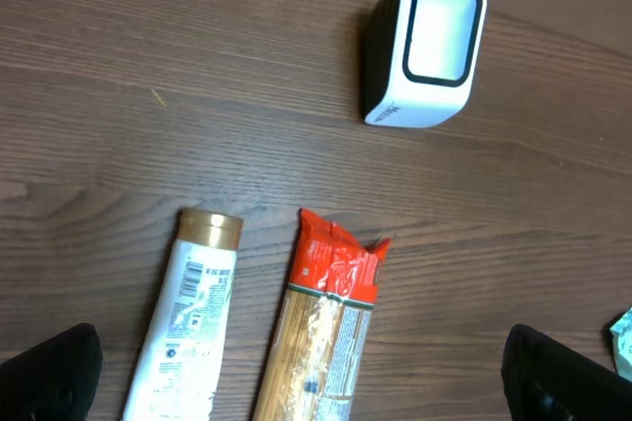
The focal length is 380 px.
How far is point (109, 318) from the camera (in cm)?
29.9
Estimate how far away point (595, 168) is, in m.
0.50
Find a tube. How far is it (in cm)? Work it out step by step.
Location: (176, 374)
Edges: (154, 312), (225, 330)
Apparent size = √((225 − 154)² + (330 − 312)²) = 73 px
True size ≈ 5.5 cm
Depth = focal length × true size / apparent size = 380 × 5.5 / 73 = 28.6 cm
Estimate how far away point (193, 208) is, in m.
0.30
